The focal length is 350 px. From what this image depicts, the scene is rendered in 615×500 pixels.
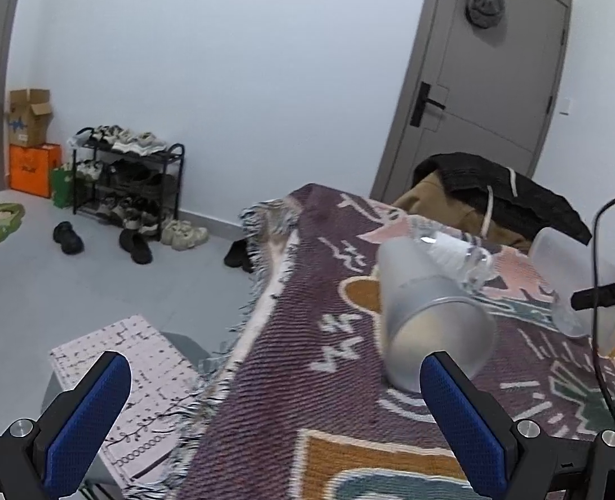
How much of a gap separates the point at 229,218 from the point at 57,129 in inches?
53.21

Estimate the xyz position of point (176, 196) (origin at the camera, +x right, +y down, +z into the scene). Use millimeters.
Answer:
(-734, -304, 1837)

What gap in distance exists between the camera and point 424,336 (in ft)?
0.779

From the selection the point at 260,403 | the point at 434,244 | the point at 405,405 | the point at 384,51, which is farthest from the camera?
the point at 384,51

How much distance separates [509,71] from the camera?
145.4 cm

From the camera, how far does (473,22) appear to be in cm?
133.4

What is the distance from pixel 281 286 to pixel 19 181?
248.5 centimetres

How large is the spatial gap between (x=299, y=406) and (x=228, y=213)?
71.17 inches

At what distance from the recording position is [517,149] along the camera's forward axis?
1.629 metres

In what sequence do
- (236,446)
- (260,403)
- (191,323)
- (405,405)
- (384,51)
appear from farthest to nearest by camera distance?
1. (384,51)
2. (191,323)
3. (405,405)
4. (260,403)
5. (236,446)

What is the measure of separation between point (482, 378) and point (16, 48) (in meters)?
2.794

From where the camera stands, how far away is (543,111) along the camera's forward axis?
151.6 cm

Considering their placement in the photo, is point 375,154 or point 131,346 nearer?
point 131,346

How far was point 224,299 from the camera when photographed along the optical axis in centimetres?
150.9

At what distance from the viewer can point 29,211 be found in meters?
1.621

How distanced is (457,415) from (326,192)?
0.459m

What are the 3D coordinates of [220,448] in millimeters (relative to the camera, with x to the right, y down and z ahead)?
(-41, 99, 149)

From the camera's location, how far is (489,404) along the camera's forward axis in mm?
80

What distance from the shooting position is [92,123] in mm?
1730

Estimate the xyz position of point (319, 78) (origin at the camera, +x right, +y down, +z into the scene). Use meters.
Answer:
(0.077, -0.857, 1.585)

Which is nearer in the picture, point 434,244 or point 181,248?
point 434,244

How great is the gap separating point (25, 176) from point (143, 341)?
2.062m

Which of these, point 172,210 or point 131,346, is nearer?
point 131,346
